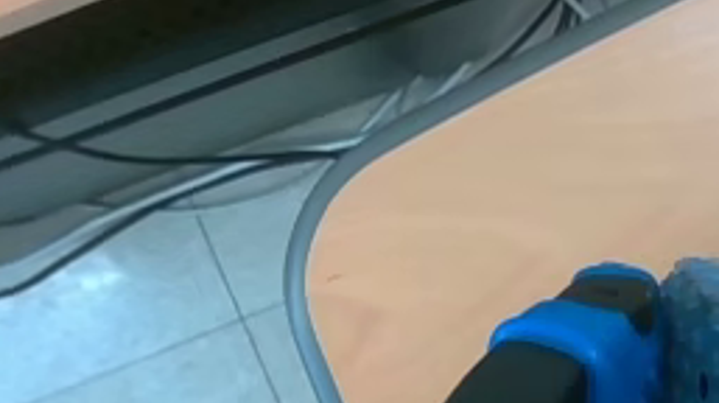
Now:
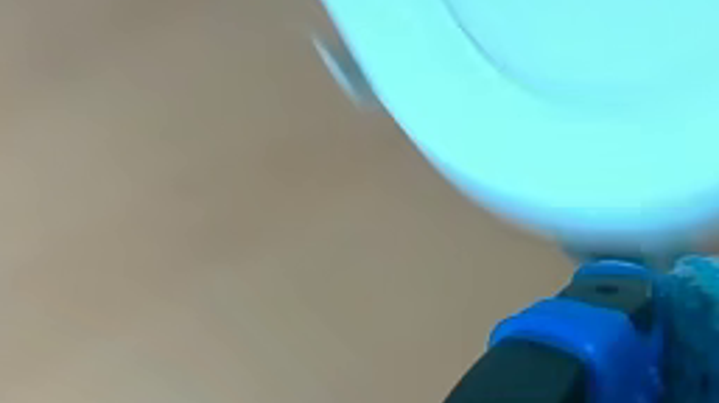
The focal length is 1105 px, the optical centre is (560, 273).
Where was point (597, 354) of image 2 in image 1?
on the gripper
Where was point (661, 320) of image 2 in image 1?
on the gripper
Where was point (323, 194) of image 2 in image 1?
out of view
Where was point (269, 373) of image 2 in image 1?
out of view
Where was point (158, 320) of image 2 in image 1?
out of view
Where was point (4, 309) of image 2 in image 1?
out of view
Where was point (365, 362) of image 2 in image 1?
out of view
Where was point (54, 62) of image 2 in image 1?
out of view
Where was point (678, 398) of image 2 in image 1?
on the gripper
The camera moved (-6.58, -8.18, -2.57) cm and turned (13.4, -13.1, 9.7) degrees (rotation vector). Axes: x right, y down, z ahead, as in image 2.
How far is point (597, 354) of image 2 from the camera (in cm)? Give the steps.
Same point in image 1: it moves with the camera, so can't triangulate
Depth ~ 10.8 cm
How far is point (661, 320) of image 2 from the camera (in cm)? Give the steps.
Same point in image 1: it moves with the camera, so can't triangulate
Depth ~ 12.8 cm
